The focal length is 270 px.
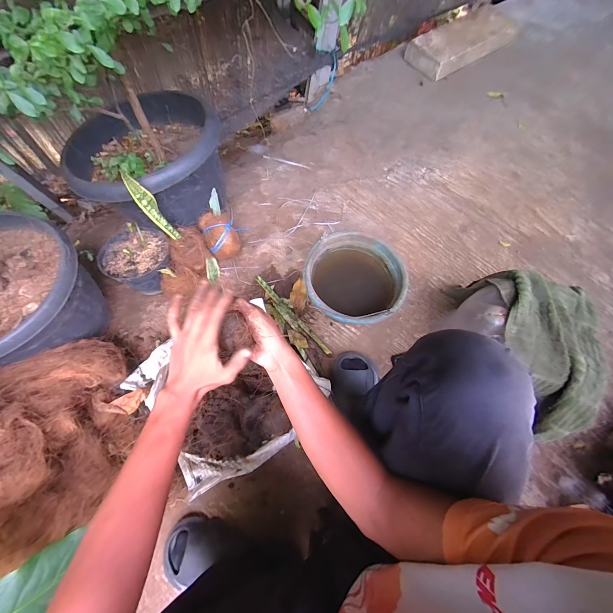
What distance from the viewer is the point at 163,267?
2.304 ft

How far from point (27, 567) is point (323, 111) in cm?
152.5

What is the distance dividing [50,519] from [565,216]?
1529 mm

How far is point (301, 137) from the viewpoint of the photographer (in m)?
1.18

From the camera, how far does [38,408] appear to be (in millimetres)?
538

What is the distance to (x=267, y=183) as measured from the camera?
1.02 m

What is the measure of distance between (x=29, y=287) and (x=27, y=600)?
1.774 ft

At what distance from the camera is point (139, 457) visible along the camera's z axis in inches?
12.01

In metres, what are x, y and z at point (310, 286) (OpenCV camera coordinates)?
(0.009, -0.049, 0.652)

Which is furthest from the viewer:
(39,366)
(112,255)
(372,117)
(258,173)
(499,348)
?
(372,117)

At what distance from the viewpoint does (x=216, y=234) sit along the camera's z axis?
0.77 meters

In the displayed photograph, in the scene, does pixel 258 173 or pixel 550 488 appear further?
pixel 258 173

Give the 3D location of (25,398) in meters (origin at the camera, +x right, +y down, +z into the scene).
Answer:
(-0.539, 0.176, 0.524)

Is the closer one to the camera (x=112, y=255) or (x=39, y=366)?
(x=39, y=366)

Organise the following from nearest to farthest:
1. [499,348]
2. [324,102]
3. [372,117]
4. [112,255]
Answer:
[499,348]
[112,255]
[324,102]
[372,117]

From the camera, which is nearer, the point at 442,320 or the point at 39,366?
the point at 39,366

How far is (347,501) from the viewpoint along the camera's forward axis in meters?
0.37

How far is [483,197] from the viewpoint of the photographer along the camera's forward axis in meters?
0.94

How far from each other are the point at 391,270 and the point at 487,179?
58.6 cm

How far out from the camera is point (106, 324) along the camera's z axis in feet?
2.44

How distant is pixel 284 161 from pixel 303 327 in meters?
0.70

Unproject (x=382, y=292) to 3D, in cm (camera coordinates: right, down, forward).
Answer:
(20.5, -3.7, 73.4)

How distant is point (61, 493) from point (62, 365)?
0.813ft
